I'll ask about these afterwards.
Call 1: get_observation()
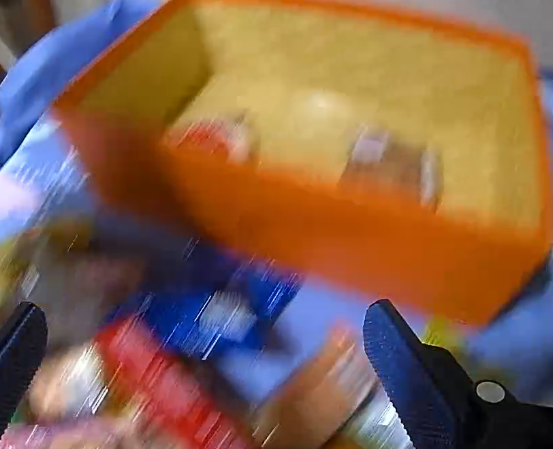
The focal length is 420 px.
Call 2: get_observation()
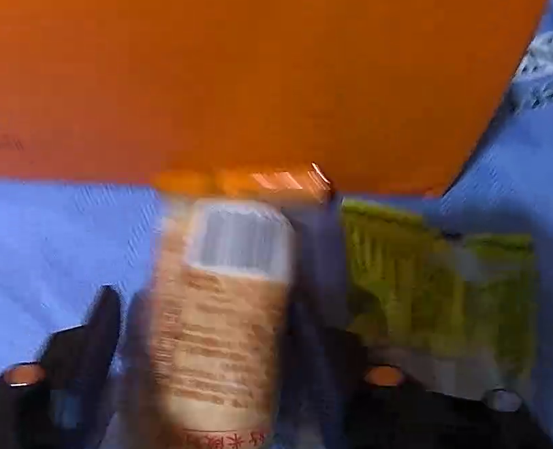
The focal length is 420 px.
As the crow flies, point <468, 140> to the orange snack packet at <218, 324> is 4 inches.
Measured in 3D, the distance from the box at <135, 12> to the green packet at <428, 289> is 4 inches.
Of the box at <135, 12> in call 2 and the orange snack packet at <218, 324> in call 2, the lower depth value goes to the box.
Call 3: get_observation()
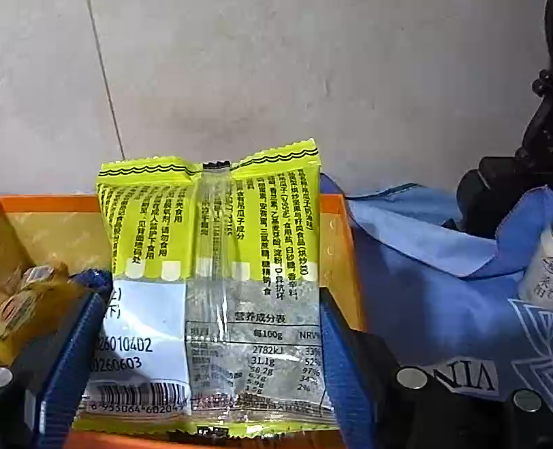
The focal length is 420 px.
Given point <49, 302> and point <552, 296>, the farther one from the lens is point <552, 296>.
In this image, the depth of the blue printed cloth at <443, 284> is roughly 15 inches.
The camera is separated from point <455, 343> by 14 inches.
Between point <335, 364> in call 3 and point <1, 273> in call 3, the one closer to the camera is point <335, 364> in call 3.
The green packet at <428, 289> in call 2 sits 5 inches from the camera.
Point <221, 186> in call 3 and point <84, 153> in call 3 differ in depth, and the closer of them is point <221, 186> in call 3.
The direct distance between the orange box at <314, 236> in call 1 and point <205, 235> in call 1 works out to 4 inches.
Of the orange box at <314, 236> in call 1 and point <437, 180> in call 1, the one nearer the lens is the orange box at <314, 236> in call 1.
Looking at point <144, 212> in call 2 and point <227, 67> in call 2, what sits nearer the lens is point <227, 67> in call 2.
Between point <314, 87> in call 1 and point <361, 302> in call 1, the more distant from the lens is point <314, 87> in call 1.
